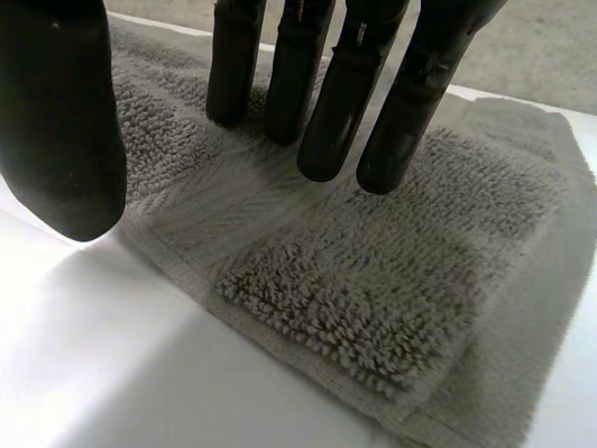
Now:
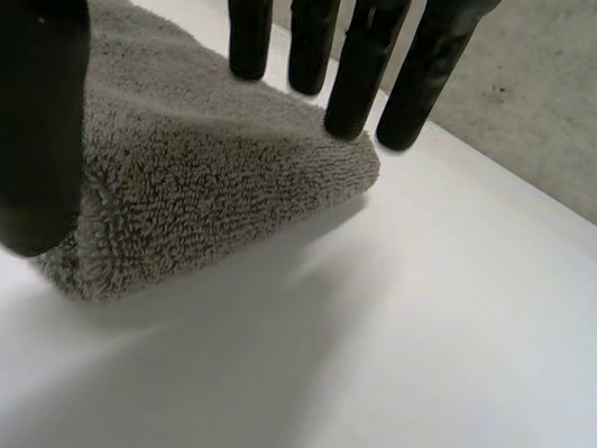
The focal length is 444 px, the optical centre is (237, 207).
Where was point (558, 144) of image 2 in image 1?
[537, 49]
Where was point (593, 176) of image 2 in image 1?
[585, 69]
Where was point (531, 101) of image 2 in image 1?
[494, 16]
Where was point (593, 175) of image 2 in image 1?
[585, 68]
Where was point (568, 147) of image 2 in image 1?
[549, 49]
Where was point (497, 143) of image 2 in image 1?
[474, 70]
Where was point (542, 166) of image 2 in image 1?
[529, 78]
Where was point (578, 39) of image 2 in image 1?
out of view
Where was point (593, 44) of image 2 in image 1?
out of view
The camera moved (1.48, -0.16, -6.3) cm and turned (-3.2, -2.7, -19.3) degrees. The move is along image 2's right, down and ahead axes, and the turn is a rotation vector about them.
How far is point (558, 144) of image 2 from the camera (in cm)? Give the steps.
In image 1: (537, 49)
Lens distortion: small
With the camera's turn undone = (537, 49) rotated by (3.2, 2.7, 19.3) degrees = (615, 133)
Disparity in x = 615 - 558 = 57 px
Pixels from centre = 615 - 237 = 378 px
Depth = (focal length × move right - pixels from centre × move ahead) / disparity = (444 × 1.48 - 378 × (-6.3)) / 57 = (657.12 - (-2381.4)) / 57 = 3038.52 / 57 = 53.3 cm
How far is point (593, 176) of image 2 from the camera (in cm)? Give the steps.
In image 1: (585, 69)
Lens distortion: small
With the camera's turn undone = (585, 69) rotated by (3.2, 2.7, 19.3) degrees = (657, 170)
Disparity in x = 657 - 593 = 64 px
Pixels from centre = 657 - 237 = 420 px
Depth = (focal length × move right - pixels from centre × move ahead) / disparity = (444 × 1.48 - 420 × (-6.3)) / 64 = (657.12 - (-2646)) / 64 = 3303.12 / 64 = 51.6 cm
